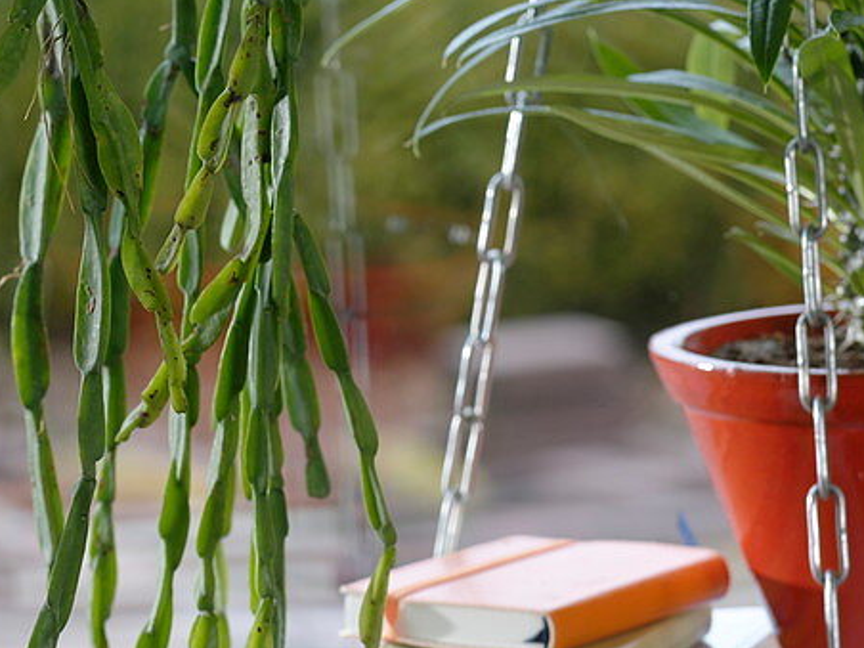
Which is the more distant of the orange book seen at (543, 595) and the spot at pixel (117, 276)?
orange book seen at (543, 595)
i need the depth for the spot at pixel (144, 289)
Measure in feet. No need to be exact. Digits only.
4
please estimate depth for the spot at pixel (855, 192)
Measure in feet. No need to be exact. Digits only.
5
